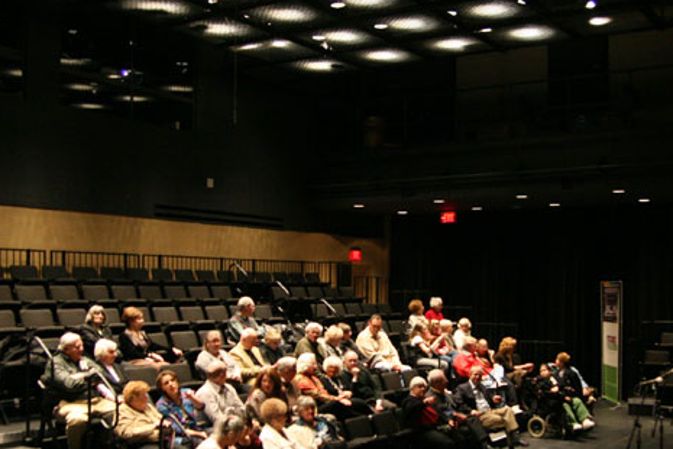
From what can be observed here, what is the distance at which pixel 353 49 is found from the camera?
47.7 ft

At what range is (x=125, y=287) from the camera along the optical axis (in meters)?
11.0

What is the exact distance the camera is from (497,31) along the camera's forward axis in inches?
525

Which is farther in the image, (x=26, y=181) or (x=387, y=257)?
(x=387, y=257)

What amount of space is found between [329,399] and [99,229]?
6104 mm

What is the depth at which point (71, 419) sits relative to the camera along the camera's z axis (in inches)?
263

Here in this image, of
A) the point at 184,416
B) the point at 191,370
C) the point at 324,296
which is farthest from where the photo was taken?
the point at 324,296

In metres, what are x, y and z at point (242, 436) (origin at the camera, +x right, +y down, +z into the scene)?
(-0.71, 1.60, 6.06)

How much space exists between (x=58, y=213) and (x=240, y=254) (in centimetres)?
377

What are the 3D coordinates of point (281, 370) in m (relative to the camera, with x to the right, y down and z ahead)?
(-0.51, 1.35, 7.45)

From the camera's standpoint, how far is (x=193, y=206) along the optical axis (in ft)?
47.5

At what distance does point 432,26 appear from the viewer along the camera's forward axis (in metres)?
13.2

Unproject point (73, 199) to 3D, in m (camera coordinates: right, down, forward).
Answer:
(-3.97, -0.37, 12.62)

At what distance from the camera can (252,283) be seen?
43.8 feet

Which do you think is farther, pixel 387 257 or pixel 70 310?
pixel 387 257

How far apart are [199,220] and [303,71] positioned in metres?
3.55

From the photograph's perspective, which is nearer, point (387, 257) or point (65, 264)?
point (65, 264)

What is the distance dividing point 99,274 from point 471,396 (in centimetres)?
568

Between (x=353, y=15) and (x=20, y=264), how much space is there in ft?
20.1

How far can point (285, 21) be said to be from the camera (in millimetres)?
13012

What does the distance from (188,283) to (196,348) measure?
3103 millimetres

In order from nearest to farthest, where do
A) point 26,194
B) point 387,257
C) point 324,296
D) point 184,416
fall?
point 184,416, point 26,194, point 324,296, point 387,257

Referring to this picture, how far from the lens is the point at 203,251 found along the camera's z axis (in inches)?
573
